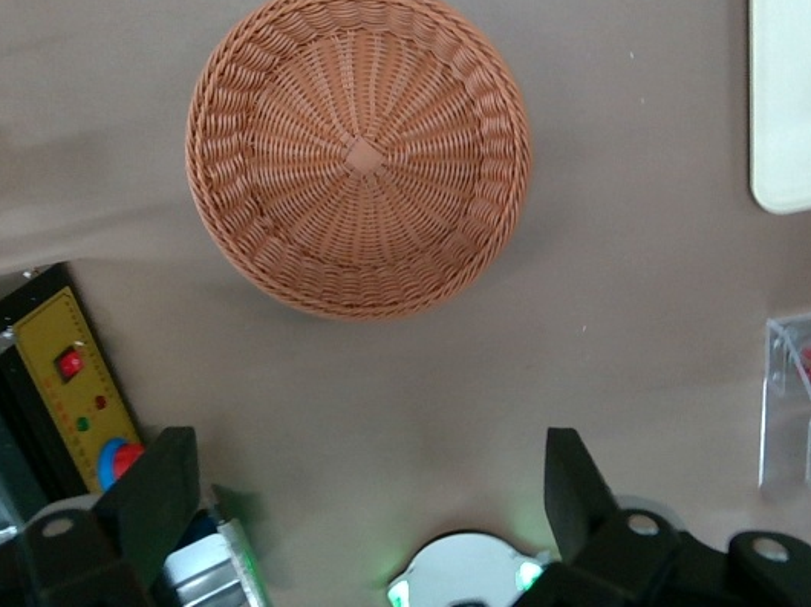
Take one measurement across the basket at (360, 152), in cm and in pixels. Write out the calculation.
Actual span ≈ 29.0 cm
Opposite edges: (187, 149), (530, 149)
Apparent span = 530 - 187 = 343 px
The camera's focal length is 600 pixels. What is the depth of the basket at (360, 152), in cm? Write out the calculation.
Depth = focal length * actual span / apparent span = 600 * 29.0 / 343 = 50.7 cm
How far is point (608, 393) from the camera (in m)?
0.654
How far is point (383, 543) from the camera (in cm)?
71.2
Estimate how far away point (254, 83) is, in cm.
51.6
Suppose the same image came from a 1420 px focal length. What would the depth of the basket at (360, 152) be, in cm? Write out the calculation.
Depth = focal length * actual span / apparent span = 1420 * 29.0 / 343 = 120.1 cm
